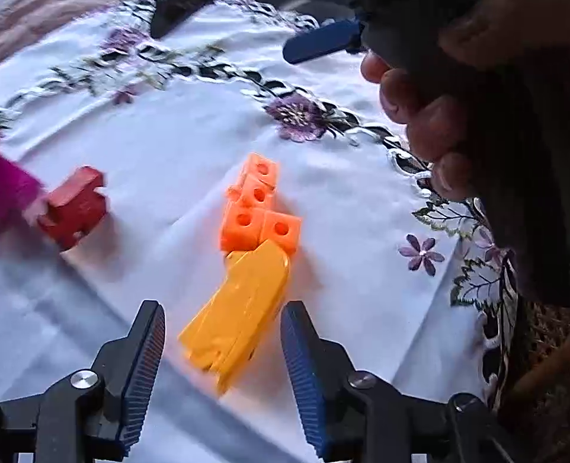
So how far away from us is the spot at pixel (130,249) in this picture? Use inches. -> 7.4
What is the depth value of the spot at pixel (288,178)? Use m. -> 0.238
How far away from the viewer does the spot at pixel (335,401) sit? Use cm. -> 7.0
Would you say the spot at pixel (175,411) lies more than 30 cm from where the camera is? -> No
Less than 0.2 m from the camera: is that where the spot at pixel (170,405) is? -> Yes
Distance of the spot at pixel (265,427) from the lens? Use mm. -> 142
